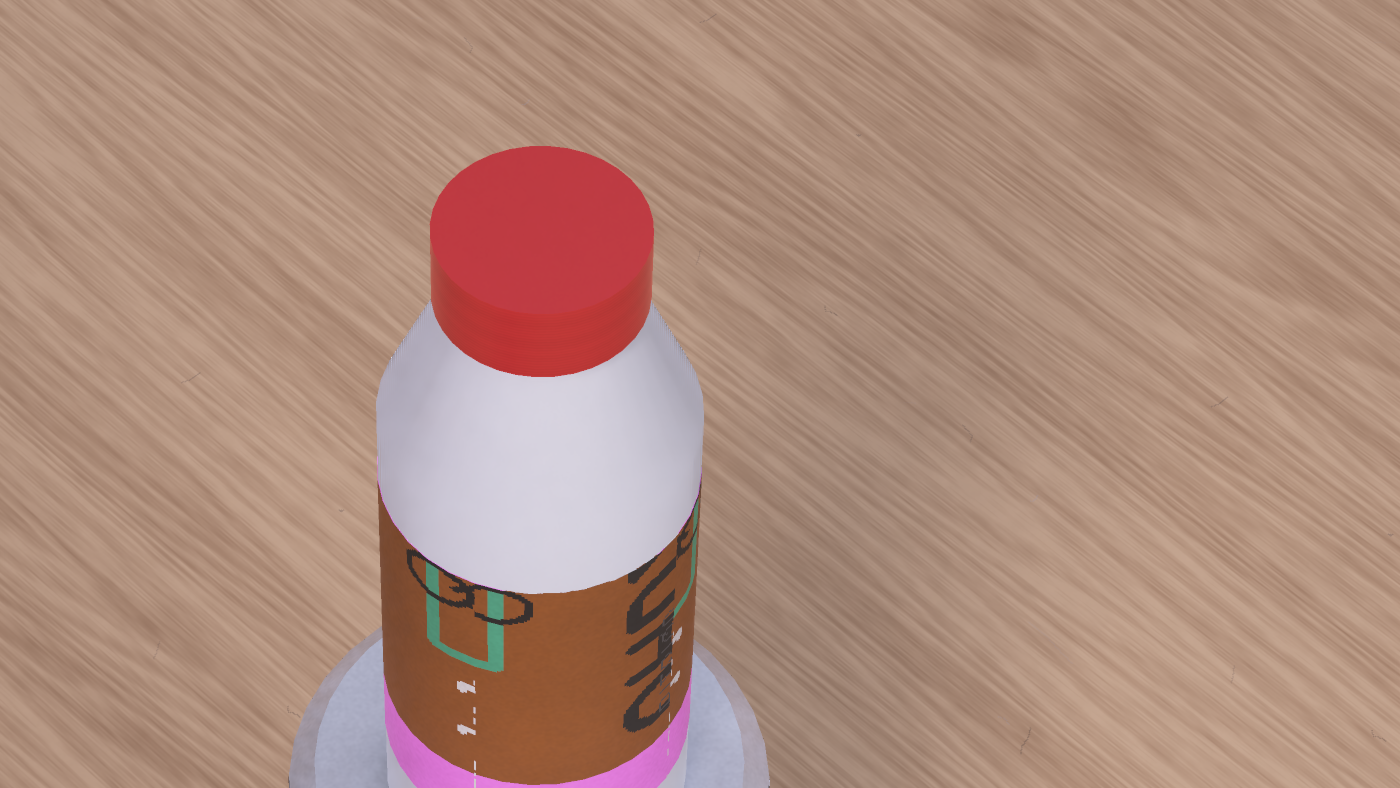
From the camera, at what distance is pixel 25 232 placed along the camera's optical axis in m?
1.103

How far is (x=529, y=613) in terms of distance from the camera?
26.65 inches

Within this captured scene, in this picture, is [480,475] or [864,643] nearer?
[480,475]

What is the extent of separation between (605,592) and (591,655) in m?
0.014

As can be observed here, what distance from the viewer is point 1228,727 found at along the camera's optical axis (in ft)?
3.364

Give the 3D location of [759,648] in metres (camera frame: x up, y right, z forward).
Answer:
(-0.054, 0.013, 1.035)

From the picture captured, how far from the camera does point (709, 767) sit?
0.746 metres

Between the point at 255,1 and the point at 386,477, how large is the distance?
0.490 metres

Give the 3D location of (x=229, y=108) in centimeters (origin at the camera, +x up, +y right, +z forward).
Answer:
(6.6, -10.9, 112.9)

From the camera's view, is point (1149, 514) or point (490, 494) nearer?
point (490, 494)

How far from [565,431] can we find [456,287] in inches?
1.07

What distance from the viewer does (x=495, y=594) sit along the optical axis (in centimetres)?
67.5

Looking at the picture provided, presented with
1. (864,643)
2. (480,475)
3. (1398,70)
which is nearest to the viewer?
(480,475)

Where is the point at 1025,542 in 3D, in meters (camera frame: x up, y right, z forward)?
(-0.032, 0.071, 1.055)

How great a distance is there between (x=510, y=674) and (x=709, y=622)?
35.1cm

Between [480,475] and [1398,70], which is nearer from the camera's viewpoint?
[480,475]

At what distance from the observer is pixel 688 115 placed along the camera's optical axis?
1.132 m

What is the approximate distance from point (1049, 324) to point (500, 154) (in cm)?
45.0

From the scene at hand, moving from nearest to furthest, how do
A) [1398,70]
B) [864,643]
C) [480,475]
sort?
[480,475] < [864,643] < [1398,70]

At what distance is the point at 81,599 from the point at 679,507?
38.4 centimetres

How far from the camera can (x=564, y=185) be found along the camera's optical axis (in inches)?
25.76

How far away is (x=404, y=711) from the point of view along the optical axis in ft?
2.339

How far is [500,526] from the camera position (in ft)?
2.177
